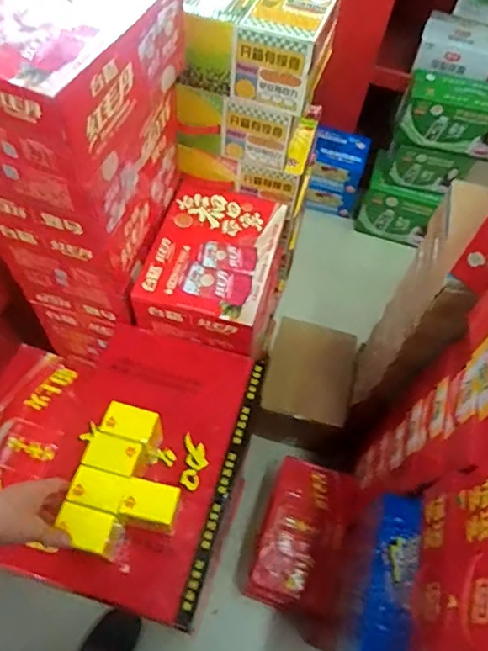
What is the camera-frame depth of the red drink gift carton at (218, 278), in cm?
90.6
